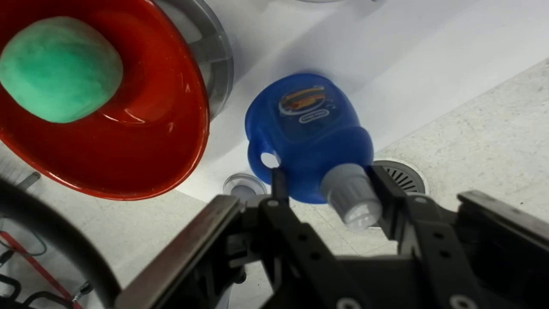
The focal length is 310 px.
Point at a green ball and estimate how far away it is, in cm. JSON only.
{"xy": [60, 72], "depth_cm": 18.8}
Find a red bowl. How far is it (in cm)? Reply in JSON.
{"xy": [172, 155], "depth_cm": 23.4}
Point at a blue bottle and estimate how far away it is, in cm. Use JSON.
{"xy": [309, 129], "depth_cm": 17.6}
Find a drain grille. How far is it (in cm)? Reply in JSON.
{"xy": [412, 172], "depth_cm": 76.6}
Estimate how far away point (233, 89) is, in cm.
25.3
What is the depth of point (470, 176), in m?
0.759
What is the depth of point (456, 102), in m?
0.236
